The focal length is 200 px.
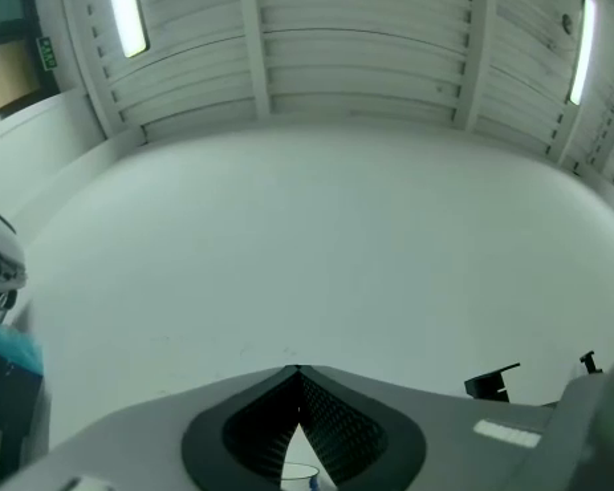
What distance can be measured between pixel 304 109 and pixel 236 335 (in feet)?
7.07

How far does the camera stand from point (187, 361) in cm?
26.4

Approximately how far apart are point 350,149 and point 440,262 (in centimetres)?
75.5

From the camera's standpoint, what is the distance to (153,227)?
1.756 feet

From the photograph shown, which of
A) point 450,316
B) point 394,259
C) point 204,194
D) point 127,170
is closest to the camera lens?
point 450,316

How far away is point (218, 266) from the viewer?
0.41 m

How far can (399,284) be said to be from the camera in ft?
1.22

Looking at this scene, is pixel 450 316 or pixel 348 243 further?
pixel 348 243

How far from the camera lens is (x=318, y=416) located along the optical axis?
7.6cm

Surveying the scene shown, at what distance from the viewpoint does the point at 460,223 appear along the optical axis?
524 millimetres

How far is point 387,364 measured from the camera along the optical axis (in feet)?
0.87

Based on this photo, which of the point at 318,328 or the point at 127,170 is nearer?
the point at 318,328

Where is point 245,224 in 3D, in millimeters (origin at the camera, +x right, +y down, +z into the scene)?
(-160, -56, 517)

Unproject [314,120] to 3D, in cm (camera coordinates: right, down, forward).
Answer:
(7.0, -102.1, 151.9)

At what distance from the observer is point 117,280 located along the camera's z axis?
0.38m

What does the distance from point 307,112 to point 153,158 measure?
1451 mm

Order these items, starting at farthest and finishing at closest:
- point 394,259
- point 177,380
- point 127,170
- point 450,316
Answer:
point 127,170 → point 394,259 → point 450,316 → point 177,380

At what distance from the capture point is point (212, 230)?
50.7 cm

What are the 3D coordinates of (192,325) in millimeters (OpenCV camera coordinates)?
(-207, 142, 312)

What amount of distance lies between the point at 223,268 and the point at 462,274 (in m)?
0.53

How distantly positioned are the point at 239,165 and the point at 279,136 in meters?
0.47

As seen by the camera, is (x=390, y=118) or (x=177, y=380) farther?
(x=390, y=118)

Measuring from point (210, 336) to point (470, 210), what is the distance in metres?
0.83
